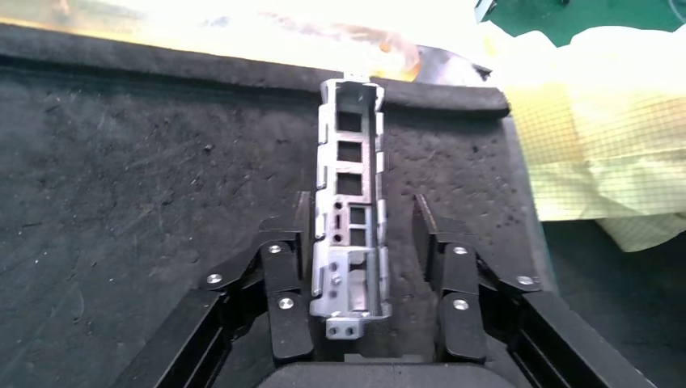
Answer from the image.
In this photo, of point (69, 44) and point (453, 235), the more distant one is point (69, 44).
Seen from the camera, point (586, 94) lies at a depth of 28.9 cm.
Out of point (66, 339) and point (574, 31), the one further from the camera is point (574, 31).
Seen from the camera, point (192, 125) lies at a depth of 19.3 cm.
